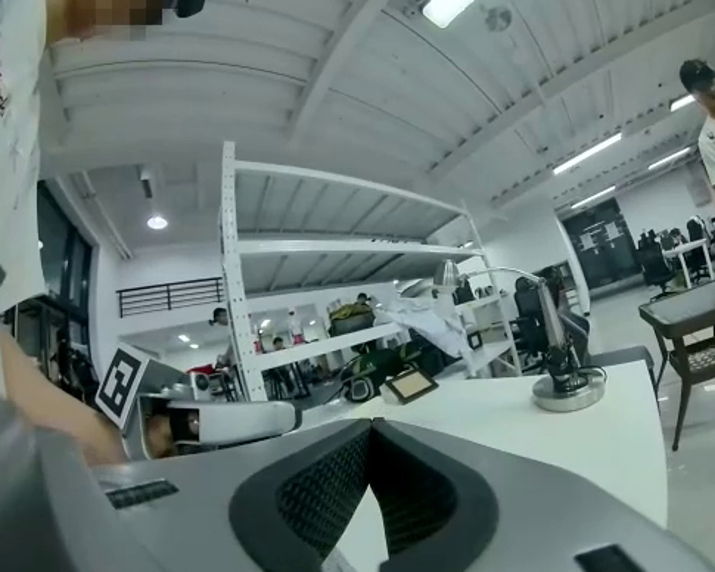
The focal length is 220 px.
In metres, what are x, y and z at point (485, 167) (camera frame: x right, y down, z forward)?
(1.939, -1.877, 2.940)

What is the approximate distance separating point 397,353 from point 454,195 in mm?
3254

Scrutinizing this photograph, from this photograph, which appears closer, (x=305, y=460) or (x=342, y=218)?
(x=305, y=460)

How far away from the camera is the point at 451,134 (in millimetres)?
2264

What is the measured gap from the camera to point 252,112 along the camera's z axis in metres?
1.581

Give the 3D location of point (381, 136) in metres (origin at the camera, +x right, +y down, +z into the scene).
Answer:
(0.231, -1.612, 2.167)

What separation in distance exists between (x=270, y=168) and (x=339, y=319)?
2.858 ft

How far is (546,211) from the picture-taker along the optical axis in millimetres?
3788

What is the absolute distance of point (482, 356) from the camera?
1483mm

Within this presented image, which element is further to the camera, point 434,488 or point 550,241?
point 550,241

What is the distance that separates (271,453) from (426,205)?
73.22 inches

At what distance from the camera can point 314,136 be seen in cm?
199.2

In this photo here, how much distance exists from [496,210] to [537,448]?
16.480ft

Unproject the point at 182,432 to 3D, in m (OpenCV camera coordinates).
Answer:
(-0.137, 0.108, 0.126)

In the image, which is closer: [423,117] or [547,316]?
[547,316]

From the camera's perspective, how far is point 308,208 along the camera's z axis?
1.391 m

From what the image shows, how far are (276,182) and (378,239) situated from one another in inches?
46.95

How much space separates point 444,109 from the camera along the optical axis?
1.909 meters

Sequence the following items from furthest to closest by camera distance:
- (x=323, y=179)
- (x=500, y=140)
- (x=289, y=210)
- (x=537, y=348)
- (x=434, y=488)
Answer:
(x=500, y=140) → (x=537, y=348) → (x=289, y=210) → (x=323, y=179) → (x=434, y=488)

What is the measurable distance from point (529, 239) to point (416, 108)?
3927 millimetres

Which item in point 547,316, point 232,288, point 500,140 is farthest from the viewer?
point 500,140

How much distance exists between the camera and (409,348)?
131.6 centimetres

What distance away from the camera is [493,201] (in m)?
4.015
